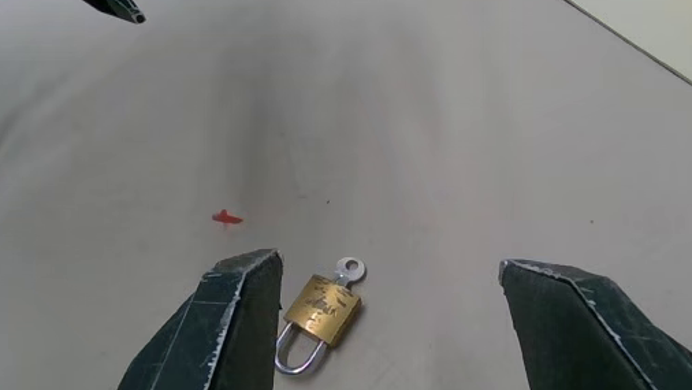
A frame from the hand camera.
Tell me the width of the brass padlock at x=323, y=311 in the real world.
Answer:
About 2.3 cm
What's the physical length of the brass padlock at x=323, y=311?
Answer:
About 5.5 cm
